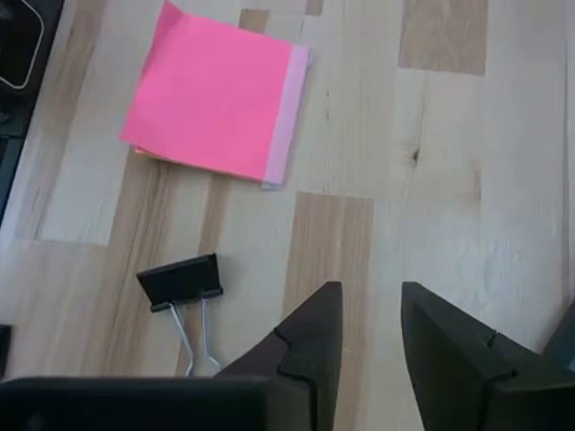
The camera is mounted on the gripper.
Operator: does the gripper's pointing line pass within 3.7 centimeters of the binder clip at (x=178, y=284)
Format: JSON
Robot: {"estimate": false}
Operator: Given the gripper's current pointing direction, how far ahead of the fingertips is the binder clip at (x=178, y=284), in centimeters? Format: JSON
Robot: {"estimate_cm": 6.5}
